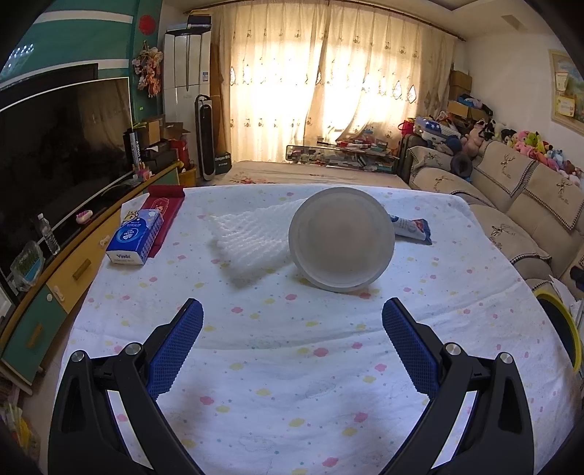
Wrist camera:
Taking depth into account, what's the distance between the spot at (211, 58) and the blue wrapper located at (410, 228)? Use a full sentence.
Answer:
distance from the spot at (211, 58) to the blue wrapper located at (410, 228) is roughly 2765 mm
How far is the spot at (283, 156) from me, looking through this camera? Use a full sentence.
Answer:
From the viewpoint of this photo, the spot at (283, 156) is 2593 mm away.
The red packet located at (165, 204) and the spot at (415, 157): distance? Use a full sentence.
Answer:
A string stretched from the red packet located at (165, 204) to the spot at (415, 157) would measure 2205 mm.
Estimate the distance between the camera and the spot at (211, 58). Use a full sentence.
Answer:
In this image, the depth of the spot at (211, 58) is roughly 1802 mm.
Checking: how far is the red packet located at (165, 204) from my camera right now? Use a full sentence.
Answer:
Seen from the camera, the red packet located at (165, 204) lies at a depth of 289 mm.
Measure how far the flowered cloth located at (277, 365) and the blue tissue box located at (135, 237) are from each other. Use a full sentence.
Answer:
In the real scene, the flowered cloth located at (277, 365) and the blue tissue box located at (135, 237) are separated by 203 mm, point to point.
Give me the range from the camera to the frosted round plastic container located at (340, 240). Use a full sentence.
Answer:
The camera is separated from the frosted round plastic container located at (340, 240) by 193 mm.
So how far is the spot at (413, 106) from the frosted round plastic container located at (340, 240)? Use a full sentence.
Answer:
The direct distance between the spot at (413, 106) and the frosted round plastic container located at (340, 240) works out to 2910 mm.
